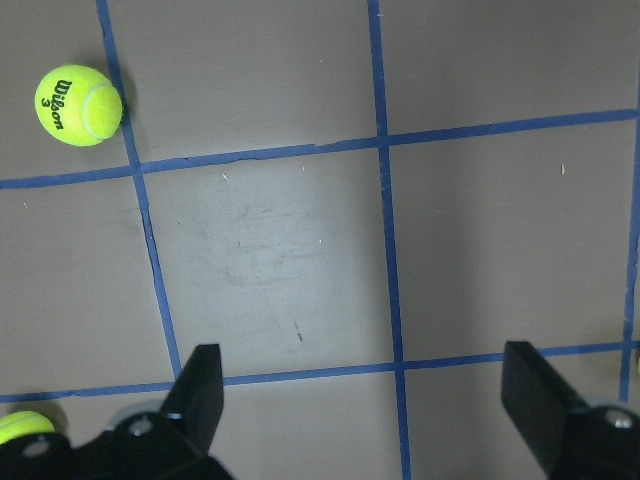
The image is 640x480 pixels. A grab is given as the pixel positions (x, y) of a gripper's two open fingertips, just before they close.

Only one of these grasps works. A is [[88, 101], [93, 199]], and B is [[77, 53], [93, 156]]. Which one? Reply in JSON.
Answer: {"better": "B", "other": "finger_hits_object"}

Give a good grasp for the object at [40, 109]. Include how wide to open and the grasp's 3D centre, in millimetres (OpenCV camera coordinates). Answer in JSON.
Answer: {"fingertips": [[85, 57], [85, 153]], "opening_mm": 82, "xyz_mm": [-211, -114, 405]}

